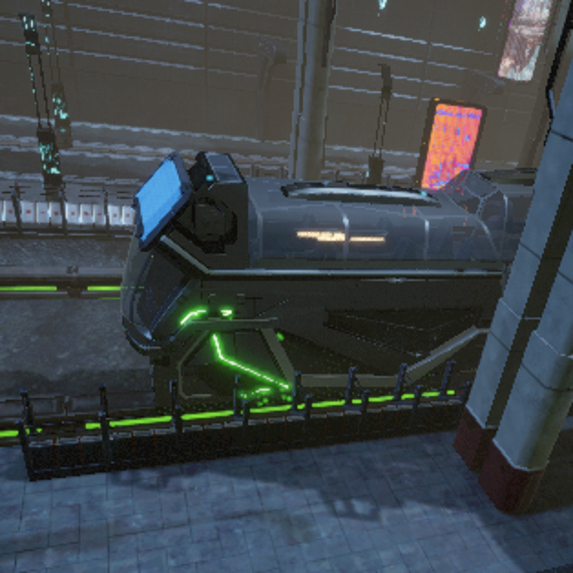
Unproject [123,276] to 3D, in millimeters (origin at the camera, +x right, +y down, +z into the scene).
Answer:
(-4688, -106, 19007)

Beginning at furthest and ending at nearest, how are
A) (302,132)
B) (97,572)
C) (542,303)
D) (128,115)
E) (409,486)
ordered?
(128,115) → (302,132) → (409,486) → (542,303) → (97,572)

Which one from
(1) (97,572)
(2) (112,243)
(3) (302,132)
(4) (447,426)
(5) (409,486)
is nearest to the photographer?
(1) (97,572)

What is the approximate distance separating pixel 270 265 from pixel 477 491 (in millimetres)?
6006

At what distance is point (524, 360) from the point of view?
9.54 metres

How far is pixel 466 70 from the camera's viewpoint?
35.8m

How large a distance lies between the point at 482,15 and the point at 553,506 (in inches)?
1254

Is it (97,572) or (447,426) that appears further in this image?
(447,426)

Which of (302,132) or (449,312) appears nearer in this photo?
(449,312)

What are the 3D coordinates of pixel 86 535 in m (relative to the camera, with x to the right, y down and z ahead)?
(-3.16, 4.04, 9.54)

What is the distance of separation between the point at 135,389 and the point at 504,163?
3143 cm

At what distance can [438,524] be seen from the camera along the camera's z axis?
9928 millimetres

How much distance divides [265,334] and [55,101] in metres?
19.8

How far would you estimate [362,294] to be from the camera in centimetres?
1211

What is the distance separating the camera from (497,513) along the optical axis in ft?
33.5

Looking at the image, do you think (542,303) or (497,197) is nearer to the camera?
(542,303)

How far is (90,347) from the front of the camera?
16603 mm

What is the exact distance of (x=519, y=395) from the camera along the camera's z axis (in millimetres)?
9656

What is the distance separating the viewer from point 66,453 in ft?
34.6

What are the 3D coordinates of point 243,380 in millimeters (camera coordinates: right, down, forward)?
(-872, 2098, 12899)

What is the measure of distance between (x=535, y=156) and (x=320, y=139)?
33.6 ft

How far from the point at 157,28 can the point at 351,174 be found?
1114 centimetres

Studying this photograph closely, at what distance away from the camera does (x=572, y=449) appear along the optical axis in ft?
39.3
